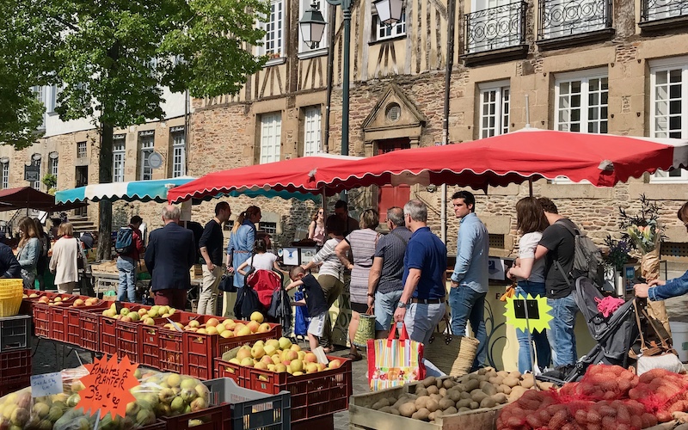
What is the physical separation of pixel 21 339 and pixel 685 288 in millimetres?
4815

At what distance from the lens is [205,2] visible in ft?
59.5

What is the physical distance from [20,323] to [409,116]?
44.4 feet

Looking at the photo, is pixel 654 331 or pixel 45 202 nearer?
pixel 654 331

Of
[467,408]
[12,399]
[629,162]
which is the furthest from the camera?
[629,162]

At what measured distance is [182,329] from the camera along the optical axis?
566 cm

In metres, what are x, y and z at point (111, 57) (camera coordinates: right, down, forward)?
(-5.44, -3.69, 18.16)

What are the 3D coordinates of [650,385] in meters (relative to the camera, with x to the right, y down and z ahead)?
(1.63, 0.91, 4.13)

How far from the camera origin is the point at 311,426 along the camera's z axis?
4426 mm

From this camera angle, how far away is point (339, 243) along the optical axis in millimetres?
8914

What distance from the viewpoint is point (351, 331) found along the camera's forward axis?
27.5 ft

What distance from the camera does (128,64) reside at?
17984 mm

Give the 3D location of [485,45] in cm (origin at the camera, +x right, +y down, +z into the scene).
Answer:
(309, -372, 1697)

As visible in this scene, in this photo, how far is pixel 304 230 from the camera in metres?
21.2

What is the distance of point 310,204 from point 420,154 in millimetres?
13814

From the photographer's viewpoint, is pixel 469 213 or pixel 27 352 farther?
pixel 469 213

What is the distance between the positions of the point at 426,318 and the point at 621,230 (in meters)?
9.43

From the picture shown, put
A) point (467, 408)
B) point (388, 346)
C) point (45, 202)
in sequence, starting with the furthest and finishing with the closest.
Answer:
point (45, 202) → point (388, 346) → point (467, 408)

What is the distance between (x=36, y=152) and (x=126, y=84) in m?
19.1

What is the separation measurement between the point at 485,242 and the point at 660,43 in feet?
29.8

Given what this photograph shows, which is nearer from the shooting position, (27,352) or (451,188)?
(27,352)

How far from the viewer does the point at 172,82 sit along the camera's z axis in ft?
64.6

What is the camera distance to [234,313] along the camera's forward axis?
34.3 ft
